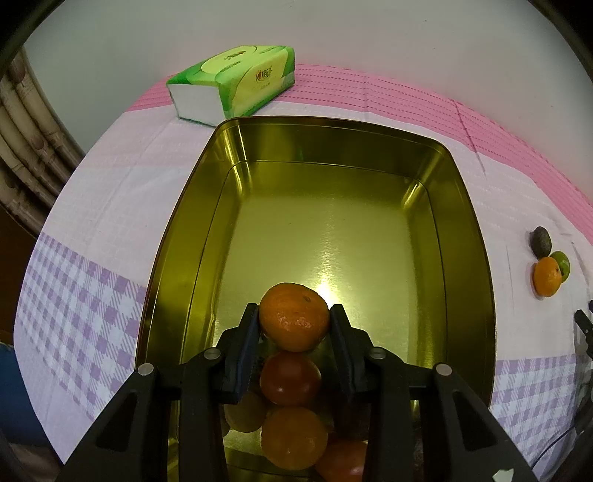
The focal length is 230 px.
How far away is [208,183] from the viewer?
144 mm

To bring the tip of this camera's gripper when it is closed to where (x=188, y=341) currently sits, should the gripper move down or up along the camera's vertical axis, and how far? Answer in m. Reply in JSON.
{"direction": "down", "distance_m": 0.021}

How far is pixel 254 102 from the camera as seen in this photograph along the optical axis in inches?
8.44

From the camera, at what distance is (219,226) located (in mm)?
159

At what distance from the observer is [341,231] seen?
158 mm

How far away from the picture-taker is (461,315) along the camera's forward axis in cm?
11.3

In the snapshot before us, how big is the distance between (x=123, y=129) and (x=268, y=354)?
14.72 inches

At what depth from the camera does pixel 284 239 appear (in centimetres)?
15.6

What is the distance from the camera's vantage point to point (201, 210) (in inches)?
5.46

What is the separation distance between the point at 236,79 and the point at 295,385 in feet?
0.817

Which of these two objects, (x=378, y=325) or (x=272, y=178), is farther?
(x=272, y=178)

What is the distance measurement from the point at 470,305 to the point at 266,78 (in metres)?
0.284

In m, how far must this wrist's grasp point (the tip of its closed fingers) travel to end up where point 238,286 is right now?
0.040

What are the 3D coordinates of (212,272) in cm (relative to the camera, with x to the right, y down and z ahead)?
(-5.5, 1.4, 14.6)

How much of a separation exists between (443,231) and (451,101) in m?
0.301

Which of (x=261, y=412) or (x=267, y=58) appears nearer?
(x=261, y=412)

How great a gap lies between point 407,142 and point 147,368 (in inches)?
8.01

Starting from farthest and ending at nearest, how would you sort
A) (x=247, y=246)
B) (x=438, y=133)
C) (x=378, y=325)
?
(x=438, y=133), (x=247, y=246), (x=378, y=325)

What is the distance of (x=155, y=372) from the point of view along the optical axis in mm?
62

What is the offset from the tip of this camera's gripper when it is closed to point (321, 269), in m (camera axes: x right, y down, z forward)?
(0.017, -0.024, 0.016)

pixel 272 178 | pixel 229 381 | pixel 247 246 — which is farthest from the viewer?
pixel 272 178

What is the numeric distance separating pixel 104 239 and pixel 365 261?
228 mm

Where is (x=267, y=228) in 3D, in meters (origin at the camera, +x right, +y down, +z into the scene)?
(-0.019, -0.017, 0.159)

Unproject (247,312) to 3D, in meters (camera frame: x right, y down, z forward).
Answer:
(-0.023, 0.029, 0.106)

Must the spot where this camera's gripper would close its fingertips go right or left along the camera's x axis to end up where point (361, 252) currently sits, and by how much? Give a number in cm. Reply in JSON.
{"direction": "right", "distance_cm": 4.5}

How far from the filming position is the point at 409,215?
6.40 inches

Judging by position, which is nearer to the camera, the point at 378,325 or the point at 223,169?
the point at 378,325
